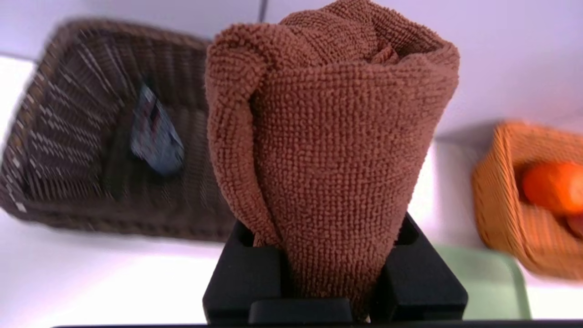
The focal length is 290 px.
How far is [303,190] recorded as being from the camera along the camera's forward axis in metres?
0.069

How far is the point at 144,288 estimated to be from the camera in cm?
31.0

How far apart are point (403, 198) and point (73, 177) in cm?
32.7

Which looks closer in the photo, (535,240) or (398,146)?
(398,146)

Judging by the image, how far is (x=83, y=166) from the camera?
0.305 metres

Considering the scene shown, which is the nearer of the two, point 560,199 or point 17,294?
point 17,294

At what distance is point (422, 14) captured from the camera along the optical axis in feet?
0.851

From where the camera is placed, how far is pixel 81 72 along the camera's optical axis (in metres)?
0.298

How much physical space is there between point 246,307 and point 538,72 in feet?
1.281

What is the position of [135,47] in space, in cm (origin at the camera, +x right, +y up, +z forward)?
(-16.3, 12.5, 30.5)

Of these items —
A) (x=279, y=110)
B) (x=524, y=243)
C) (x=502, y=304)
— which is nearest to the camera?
(x=279, y=110)

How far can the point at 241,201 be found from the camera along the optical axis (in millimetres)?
76

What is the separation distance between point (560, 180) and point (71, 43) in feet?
2.030

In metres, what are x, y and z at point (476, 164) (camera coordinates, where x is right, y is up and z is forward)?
(0.298, 0.002, 0.468)

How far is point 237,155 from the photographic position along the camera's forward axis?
0.232 ft

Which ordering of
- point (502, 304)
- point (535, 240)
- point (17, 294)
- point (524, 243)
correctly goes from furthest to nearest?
1. point (535, 240)
2. point (502, 304)
3. point (524, 243)
4. point (17, 294)

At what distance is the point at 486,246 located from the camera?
0.418 m

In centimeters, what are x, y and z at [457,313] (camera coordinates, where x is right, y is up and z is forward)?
(3.8, -3.3, 6.6)

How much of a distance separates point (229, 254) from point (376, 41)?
7.1 centimetres

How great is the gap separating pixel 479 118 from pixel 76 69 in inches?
19.13

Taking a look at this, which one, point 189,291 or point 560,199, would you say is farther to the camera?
point 560,199

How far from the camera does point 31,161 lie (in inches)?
9.58

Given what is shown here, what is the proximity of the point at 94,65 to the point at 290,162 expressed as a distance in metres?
0.336
